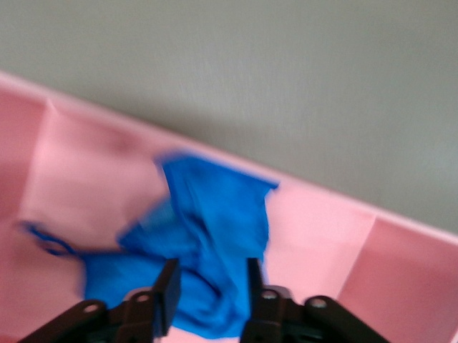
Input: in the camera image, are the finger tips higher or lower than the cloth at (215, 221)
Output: lower
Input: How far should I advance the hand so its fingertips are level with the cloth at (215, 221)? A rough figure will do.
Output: approx. 4 centimetres
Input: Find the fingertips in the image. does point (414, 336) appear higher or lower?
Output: lower
